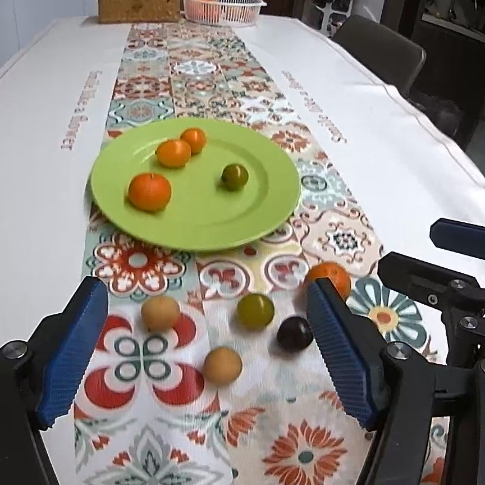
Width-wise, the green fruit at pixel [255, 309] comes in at 28mm.
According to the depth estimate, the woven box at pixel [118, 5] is 909mm from the camera.
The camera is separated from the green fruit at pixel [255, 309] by 239mm.
